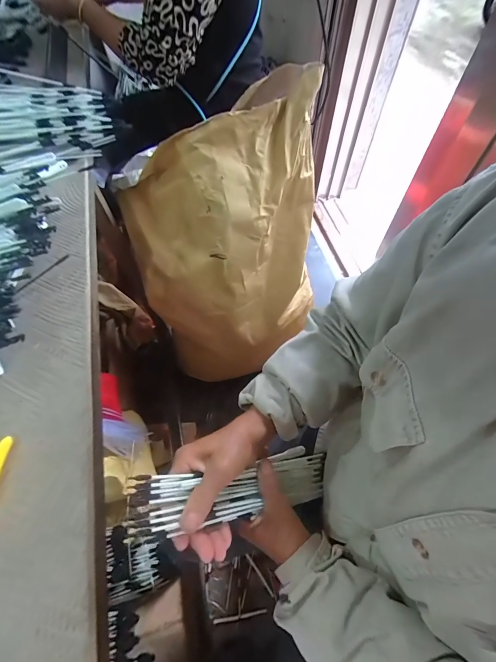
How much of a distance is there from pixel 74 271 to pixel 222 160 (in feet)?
1.23

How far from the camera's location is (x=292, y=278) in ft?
2.77

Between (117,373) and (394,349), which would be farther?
(117,373)

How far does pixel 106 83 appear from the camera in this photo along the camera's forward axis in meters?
1.41

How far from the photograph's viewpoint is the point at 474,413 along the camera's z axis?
168mm

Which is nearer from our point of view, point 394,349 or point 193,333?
point 394,349

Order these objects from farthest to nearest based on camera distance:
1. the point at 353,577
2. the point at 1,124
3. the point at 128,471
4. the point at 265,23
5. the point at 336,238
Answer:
the point at 336,238
the point at 265,23
the point at 128,471
the point at 1,124
the point at 353,577

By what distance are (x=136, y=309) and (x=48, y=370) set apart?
2.540 ft

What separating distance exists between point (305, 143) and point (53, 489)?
713 mm

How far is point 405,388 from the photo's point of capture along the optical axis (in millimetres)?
225

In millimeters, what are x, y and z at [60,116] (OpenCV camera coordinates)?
(-338, -385, 559)

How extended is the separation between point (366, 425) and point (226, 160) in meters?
0.56

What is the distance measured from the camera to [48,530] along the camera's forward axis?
0.888 ft

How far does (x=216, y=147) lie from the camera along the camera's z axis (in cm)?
61.8

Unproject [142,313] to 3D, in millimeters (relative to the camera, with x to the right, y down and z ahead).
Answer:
(-377, -62, 1113)

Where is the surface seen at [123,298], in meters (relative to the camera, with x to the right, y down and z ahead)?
(-0.443, -0.114, 1.101)

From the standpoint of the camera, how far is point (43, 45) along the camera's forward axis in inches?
34.98

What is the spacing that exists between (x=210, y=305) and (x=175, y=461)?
1.614 ft

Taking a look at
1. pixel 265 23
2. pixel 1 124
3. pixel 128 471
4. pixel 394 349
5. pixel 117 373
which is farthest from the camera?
pixel 265 23

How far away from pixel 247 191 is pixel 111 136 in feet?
0.89

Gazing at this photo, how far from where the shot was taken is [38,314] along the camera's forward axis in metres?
0.39

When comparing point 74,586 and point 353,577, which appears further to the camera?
point 353,577

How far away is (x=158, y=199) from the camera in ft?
2.25
